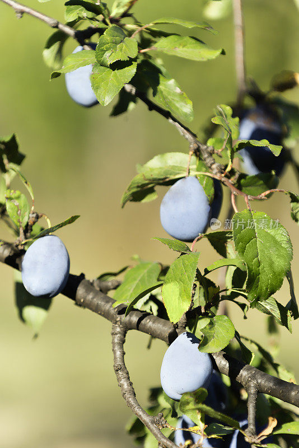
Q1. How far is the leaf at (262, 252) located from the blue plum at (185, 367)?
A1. 3.5 in

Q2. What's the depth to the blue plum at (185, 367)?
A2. 17.0 in

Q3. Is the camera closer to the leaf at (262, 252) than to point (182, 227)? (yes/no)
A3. yes

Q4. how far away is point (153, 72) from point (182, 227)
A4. 4.8 in

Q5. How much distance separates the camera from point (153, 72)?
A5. 19.9 in

